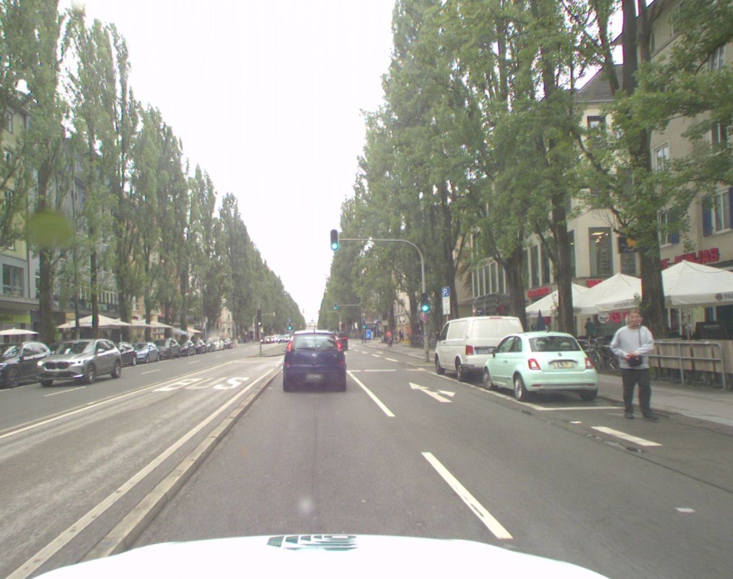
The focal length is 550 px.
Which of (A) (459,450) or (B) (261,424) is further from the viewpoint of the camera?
(B) (261,424)

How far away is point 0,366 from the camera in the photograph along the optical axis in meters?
17.7

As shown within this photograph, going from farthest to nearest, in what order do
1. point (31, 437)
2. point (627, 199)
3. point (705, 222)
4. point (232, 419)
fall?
point (705, 222) > point (627, 199) > point (232, 419) > point (31, 437)

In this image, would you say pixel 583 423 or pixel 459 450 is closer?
pixel 459 450

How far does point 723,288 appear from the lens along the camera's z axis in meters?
17.6

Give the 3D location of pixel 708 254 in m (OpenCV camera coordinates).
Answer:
(12.85, -1.23, 22.76)

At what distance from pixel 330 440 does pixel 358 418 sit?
1.88 m

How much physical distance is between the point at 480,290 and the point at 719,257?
113 ft

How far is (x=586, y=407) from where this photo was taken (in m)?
11.0

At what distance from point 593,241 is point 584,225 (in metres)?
1.24

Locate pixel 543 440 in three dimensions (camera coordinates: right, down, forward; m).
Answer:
(2.39, 2.07, 7.76)

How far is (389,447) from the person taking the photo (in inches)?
281

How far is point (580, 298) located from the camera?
78.1ft

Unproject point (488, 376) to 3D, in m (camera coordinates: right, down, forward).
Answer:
(3.05, 2.26, 14.55)

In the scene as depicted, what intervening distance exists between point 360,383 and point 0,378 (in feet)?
41.4

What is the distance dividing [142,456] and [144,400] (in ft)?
19.3

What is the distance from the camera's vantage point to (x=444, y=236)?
38.9 m

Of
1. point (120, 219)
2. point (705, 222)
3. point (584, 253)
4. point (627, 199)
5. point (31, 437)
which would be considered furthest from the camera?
point (120, 219)

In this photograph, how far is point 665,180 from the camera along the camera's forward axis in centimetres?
1128

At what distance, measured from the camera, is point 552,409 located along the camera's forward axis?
10975mm

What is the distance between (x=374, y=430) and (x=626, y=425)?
3905 mm

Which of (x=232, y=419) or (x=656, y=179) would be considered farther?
(x=656, y=179)

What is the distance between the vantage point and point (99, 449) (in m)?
6.42
